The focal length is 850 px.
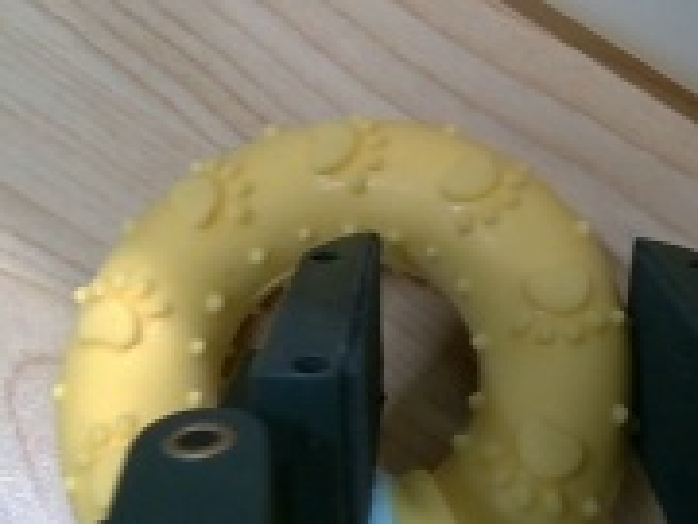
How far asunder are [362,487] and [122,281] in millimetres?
47

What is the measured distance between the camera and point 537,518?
0.085 m

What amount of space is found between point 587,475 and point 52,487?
7.2 centimetres

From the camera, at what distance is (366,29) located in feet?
0.453

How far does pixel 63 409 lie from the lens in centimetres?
10.1

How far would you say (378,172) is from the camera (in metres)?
0.103

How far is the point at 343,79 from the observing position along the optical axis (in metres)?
0.135

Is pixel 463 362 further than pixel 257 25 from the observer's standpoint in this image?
No

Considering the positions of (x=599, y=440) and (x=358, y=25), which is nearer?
(x=599, y=440)

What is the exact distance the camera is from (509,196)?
9.9 cm

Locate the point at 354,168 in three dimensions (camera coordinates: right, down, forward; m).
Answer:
(0.001, -0.011, 0.105)

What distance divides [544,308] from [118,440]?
0.048 meters

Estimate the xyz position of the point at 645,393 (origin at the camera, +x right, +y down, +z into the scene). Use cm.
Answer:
(3.0, 1.3, 8.2)

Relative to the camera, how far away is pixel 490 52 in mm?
132

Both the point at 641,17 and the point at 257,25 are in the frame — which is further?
the point at 257,25

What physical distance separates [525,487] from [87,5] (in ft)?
0.370

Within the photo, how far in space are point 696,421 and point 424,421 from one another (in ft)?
0.148

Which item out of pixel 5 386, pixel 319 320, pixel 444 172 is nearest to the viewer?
pixel 319 320

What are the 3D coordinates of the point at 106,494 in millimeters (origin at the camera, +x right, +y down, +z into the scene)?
(-23, 23, 84)

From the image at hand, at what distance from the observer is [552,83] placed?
128mm

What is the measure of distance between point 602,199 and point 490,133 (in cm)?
2.0

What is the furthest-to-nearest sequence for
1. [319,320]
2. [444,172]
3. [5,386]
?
[5,386], [444,172], [319,320]

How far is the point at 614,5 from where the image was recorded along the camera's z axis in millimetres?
114
